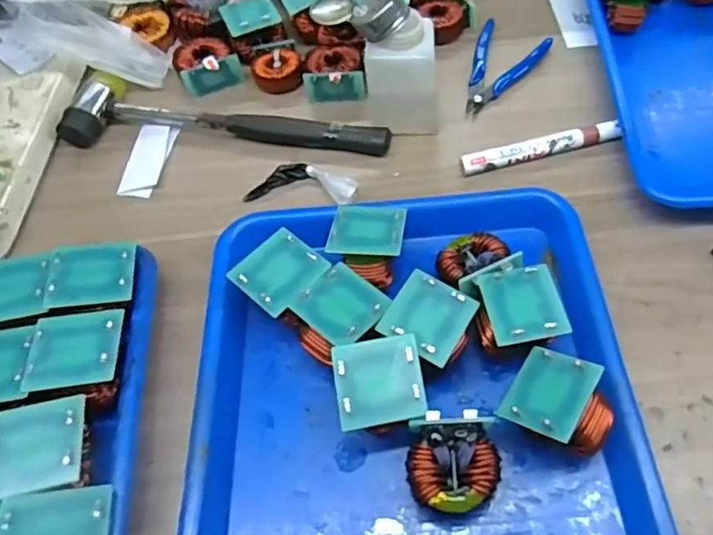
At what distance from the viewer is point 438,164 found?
1.578 ft

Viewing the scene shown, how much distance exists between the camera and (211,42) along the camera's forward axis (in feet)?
1.806

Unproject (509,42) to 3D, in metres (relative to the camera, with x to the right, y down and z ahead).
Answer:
(0.149, -0.219, 0.549)

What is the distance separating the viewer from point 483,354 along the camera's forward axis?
0.382 metres

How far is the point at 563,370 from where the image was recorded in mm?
322

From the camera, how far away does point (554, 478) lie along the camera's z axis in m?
0.337

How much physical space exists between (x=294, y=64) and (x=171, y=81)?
11.6cm

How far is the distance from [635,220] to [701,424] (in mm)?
151

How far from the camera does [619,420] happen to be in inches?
12.63

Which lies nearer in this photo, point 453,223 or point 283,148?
point 453,223

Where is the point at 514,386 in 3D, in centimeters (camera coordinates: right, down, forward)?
(9.1, 6.7, 33.4)

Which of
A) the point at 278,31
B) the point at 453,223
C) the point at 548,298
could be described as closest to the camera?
the point at 548,298

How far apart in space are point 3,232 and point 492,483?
0.382 meters

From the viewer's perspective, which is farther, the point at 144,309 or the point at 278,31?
the point at 278,31

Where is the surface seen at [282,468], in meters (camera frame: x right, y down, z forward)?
(-0.039, 0.114, 0.361)

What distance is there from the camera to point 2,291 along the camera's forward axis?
0.401 meters

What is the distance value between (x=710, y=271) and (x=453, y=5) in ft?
1.111

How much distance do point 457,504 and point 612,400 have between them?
104 mm

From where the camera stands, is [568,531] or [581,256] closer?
[568,531]

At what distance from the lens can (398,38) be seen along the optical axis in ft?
1.393

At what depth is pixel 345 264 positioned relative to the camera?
1.248ft

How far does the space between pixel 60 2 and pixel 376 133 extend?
1.003ft

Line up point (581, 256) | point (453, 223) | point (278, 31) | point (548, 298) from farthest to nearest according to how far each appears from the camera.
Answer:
point (278, 31) > point (453, 223) > point (581, 256) > point (548, 298)
